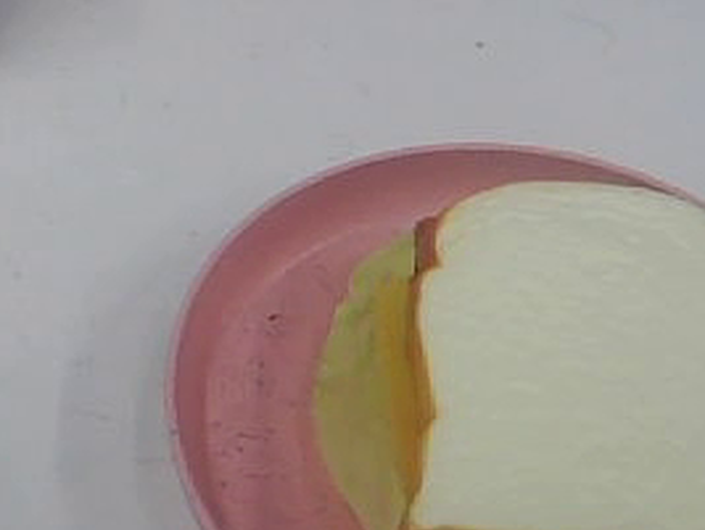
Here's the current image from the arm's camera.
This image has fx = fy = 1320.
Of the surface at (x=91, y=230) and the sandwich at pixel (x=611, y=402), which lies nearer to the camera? The sandwich at pixel (x=611, y=402)
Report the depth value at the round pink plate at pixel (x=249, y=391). 42.8 cm
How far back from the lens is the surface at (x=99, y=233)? 47.8 cm
